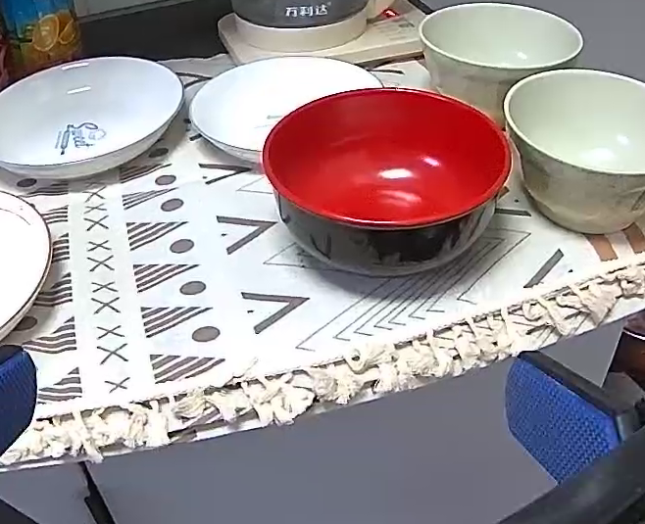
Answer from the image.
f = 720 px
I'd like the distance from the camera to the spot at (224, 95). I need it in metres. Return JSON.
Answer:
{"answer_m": 0.664}
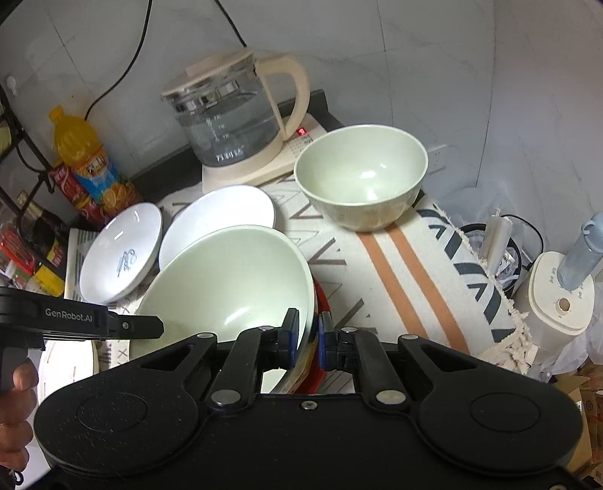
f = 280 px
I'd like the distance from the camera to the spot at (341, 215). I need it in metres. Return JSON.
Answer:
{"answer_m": 0.282}
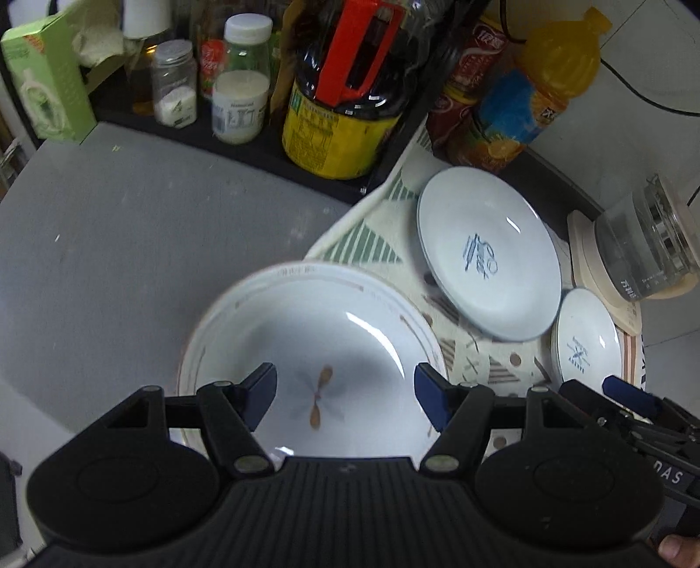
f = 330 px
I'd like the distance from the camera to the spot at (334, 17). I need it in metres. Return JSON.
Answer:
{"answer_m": 0.170}
